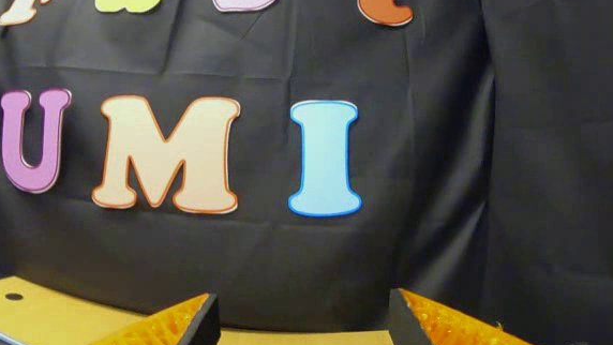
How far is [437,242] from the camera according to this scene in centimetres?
81.0

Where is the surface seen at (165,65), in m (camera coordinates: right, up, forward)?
(-0.356, 0.298, 0.770)

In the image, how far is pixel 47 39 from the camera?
722mm

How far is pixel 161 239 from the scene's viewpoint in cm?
73.7

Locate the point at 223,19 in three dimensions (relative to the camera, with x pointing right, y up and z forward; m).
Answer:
(-0.221, 0.452, 0.799)

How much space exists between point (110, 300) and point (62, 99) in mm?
593

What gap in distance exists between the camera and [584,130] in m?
0.56

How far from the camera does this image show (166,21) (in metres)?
0.77

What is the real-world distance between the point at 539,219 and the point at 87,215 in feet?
3.56

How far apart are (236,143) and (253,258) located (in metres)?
0.30

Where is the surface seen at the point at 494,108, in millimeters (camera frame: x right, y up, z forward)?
(534, 194, 850)

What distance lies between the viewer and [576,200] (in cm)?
57.5

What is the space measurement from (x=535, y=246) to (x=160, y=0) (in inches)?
47.81

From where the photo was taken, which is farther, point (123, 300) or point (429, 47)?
point (429, 47)

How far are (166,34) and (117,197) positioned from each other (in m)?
0.48

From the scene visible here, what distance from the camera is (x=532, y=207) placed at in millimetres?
693

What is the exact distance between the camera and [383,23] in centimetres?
84.2

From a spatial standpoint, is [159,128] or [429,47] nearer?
[159,128]

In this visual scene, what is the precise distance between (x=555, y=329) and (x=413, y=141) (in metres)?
0.64

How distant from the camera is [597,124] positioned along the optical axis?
0.53 meters
